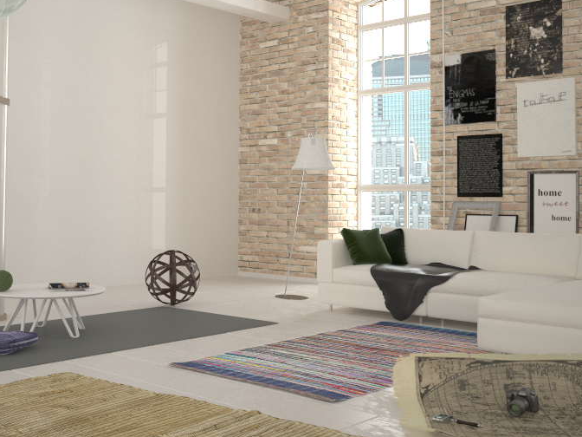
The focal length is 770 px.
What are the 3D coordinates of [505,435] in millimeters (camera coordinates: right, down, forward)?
(921, 938, 3543)

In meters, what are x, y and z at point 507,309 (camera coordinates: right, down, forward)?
(1.37, 0.57, 5.16)

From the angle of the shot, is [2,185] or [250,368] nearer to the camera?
[250,368]

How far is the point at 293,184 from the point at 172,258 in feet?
10.5

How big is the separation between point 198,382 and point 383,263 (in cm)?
340

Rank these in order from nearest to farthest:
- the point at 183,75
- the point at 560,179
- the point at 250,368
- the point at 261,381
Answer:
1. the point at 261,381
2. the point at 250,368
3. the point at 560,179
4. the point at 183,75

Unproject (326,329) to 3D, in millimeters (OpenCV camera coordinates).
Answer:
(274, 896, 6385)

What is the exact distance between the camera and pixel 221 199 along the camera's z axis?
35.0 feet

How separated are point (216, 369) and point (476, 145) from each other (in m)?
4.96

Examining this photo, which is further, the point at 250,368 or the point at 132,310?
the point at 132,310

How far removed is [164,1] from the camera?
32.1 ft

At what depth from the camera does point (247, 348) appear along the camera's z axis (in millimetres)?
5455

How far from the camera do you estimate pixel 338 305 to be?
733 centimetres

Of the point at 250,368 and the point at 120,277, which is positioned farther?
the point at 120,277

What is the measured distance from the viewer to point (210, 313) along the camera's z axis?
709cm

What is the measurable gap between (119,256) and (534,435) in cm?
654

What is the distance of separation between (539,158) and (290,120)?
335cm

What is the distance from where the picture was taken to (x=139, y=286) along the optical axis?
364 inches

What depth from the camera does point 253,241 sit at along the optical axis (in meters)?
10.8

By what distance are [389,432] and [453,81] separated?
597 cm

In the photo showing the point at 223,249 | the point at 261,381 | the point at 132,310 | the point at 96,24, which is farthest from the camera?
the point at 223,249

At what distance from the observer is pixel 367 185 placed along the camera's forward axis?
10403 millimetres

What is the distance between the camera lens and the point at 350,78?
10.3 metres
